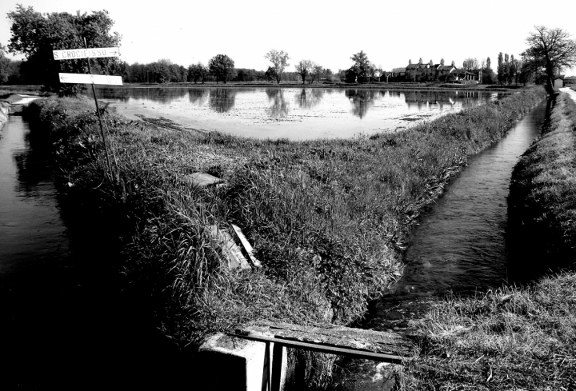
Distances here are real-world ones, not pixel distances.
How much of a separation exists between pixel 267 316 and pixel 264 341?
64cm

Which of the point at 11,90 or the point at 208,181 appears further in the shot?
the point at 11,90

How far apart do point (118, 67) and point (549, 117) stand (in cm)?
3742

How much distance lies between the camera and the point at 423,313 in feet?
22.9

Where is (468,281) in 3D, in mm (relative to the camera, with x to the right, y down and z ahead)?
(3458, 1641, 8148)

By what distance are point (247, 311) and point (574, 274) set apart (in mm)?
5068

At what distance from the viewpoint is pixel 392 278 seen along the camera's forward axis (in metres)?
8.20

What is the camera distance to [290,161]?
11734 mm

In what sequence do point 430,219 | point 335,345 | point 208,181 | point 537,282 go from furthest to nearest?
point 430,219 → point 208,181 → point 537,282 → point 335,345

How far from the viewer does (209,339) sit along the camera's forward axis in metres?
4.74

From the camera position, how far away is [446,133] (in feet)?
63.2

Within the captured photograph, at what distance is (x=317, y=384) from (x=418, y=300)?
9.42ft

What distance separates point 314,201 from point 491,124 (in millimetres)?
20191

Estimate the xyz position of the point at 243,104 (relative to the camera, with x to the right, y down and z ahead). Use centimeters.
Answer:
(-490, -1007, 4694)

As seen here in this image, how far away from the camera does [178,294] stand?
17.3 ft

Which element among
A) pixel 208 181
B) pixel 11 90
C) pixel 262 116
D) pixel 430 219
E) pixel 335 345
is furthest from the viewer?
pixel 11 90

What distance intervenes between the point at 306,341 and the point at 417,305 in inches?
130

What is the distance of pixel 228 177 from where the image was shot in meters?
9.21

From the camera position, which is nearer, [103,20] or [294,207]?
[294,207]

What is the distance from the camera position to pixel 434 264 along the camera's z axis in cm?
891

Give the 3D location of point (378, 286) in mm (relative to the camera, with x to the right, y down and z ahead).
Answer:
(1636, 1658, 7727)

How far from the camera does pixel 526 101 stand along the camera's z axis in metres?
43.5

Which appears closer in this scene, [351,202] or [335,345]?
[335,345]
